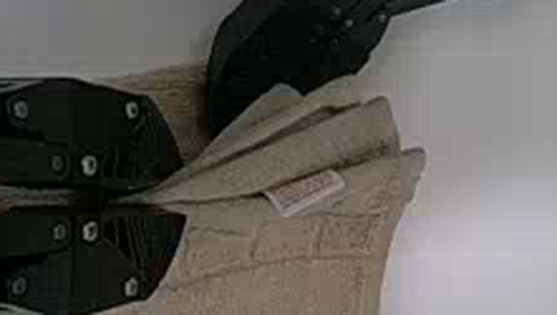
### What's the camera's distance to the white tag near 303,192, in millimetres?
Somewhere near 254 mm.

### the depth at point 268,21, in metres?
0.230 m from the camera.

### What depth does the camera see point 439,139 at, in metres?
Depth: 0.312 m.

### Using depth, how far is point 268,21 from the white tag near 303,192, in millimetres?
About 77 mm.

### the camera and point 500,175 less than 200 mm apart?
no

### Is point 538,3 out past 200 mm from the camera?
yes

